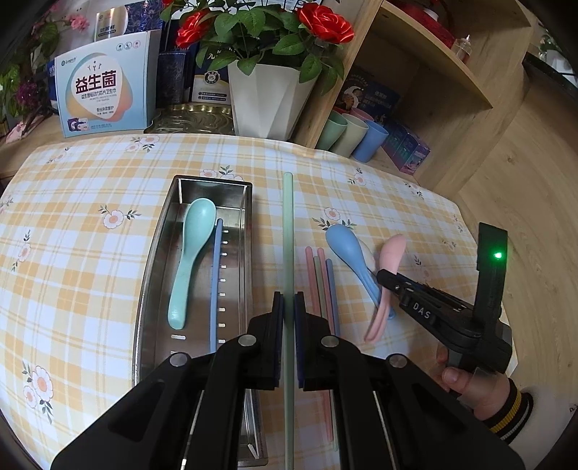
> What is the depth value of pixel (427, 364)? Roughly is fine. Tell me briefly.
The depth at pixel (427, 364) is 223 millimetres.
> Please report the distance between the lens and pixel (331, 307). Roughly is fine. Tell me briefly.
From the lens, pixel (331, 307) is about 239 millimetres away.
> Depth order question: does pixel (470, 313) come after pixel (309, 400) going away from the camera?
no
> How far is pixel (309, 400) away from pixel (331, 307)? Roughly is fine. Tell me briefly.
The straight-line distance between pixel (309, 400) and pixel (331, 307) is 107 millimetres.
